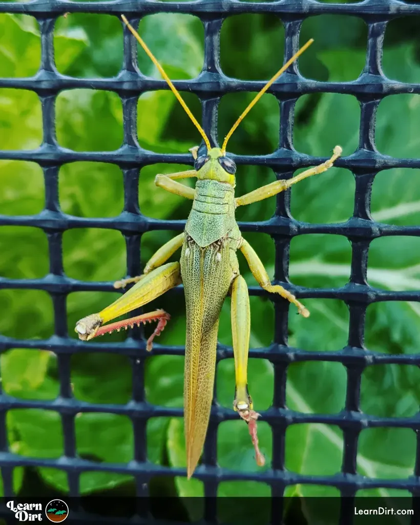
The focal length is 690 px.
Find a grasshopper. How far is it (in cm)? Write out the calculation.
Position in the image: (204, 277)
Edges: (188, 476), (301, 47)
Apparent span = √((301 − 188)² + (476 − 47)²) = 444 px
Real span ≈ 7.2 cm
Distance from the camera = focal length × real span / apparent span = 690 × 7.2 / 444 = 11.2 cm
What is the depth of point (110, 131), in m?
0.126
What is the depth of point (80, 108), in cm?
12.5
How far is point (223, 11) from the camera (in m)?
0.105
